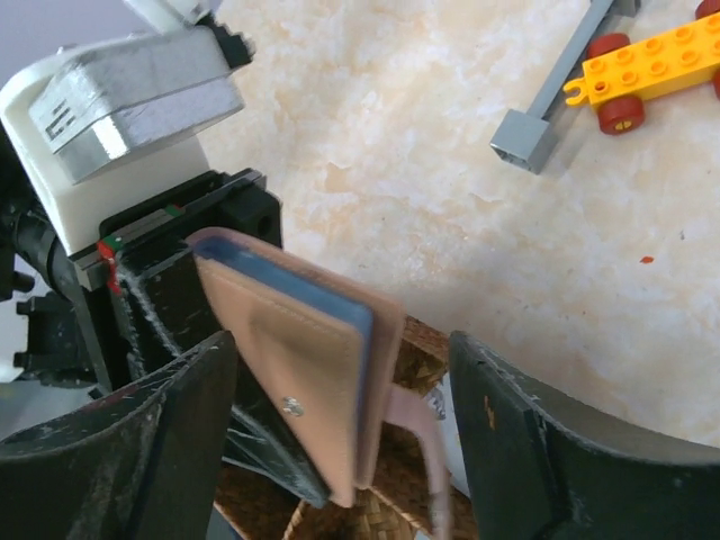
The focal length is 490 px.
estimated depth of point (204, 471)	11.1 cm
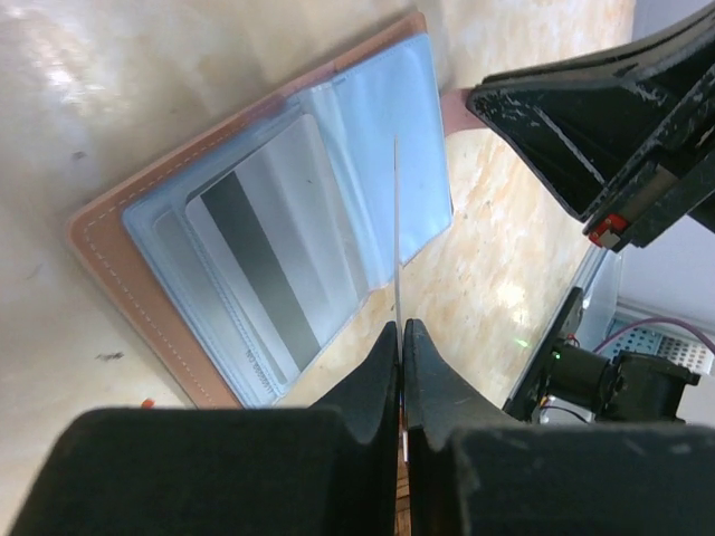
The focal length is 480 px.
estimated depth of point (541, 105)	20.2 cm
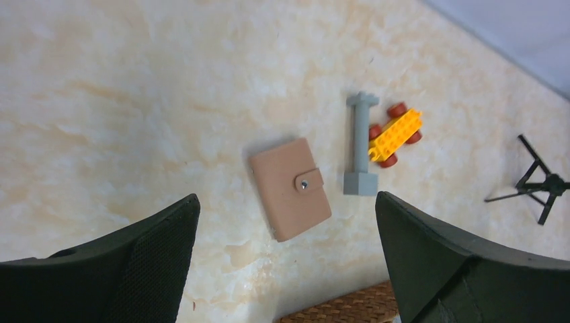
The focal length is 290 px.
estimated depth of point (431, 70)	49.9 cm
